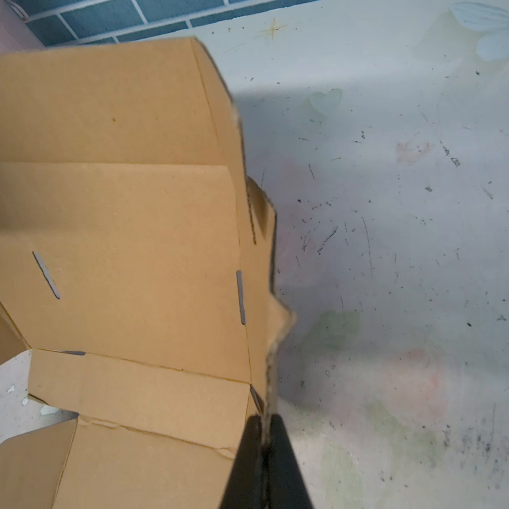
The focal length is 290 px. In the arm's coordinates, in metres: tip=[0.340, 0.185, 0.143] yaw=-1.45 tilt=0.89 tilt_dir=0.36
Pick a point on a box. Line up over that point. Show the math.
Box: at (91, 250)
Going straight down, the gripper lands at: (308, 409)
Error right in the image ≈ -0.113 m
Error up in the image ≈ 0.086 m
Image right, in the arm's axes = (cos(yaw), sin(yaw)) = (cos(-1.45), sin(-1.45)) = (0.121, -0.993)
Image up, in the arm's axes = (-sin(yaw), cos(yaw)) = (0.993, 0.121)
Move = error right × image right + error up × image up = -0.113 × (0.121, -0.993) + 0.086 × (0.993, 0.121) = (0.072, 0.123) m
Target = tip + move = (0.340, 0.185) + (0.072, 0.123) = (0.412, 0.308) m
Length of the move = √(0.072² + 0.123²) = 0.143 m
Lined up before moving (within 0.02 m)? 0.143 ≥ 0.02, so no
